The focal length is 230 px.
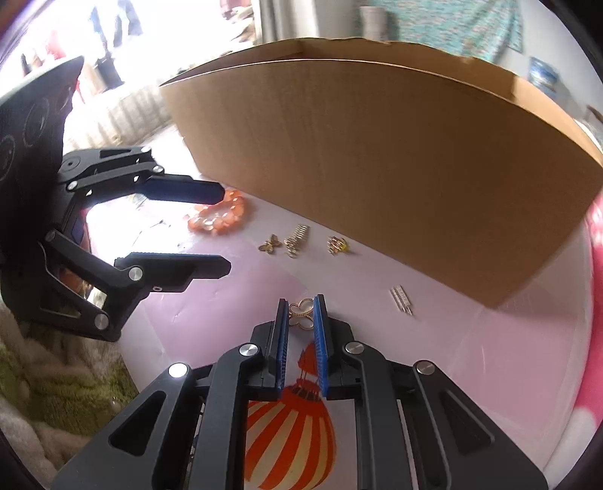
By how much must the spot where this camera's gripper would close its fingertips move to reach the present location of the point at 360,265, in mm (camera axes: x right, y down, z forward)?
(38, -27, 13)

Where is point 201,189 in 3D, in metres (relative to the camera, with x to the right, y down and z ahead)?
(-0.063, -0.039, 0.137)

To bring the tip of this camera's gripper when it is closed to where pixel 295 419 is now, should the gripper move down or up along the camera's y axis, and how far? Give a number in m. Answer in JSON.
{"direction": "down", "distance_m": 0.052}

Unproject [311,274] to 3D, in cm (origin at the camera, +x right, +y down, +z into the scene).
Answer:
(0.7, 1.6, 14.4)

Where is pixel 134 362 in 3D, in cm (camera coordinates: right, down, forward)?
(-12.0, 8.3, 12.2)

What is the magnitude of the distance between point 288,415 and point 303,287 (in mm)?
76

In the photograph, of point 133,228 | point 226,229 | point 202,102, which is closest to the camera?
point 202,102

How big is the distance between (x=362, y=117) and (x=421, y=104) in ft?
0.082

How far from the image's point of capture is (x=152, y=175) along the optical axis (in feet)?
0.393

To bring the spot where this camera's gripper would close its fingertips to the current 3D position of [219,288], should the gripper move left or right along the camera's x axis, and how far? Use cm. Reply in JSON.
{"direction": "left", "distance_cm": 5.5}

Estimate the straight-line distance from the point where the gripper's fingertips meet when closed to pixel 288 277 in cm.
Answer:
2.6

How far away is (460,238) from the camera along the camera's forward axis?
0.089 meters

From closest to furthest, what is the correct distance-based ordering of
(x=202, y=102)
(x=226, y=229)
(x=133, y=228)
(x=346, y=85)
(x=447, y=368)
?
(x=346, y=85) → (x=447, y=368) → (x=202, y=102) → (x=226, y=229) → (x=133, y=228)

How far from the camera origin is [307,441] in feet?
0.289

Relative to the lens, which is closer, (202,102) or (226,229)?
(202,102)

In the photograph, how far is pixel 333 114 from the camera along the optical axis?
0.083 m

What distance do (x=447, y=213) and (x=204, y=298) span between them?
0.151m

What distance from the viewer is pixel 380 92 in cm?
6.2

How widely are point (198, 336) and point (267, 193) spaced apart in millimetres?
116

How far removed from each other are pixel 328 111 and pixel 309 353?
0.389 feet

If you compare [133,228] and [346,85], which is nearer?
[346,85]

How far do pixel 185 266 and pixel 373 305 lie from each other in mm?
103

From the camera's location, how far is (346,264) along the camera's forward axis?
14.4 cm

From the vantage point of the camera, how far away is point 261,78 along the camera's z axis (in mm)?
85

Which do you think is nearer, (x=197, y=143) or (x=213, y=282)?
(x=213, y=282)

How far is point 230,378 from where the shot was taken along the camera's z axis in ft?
0.209

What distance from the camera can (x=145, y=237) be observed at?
19.1 cm
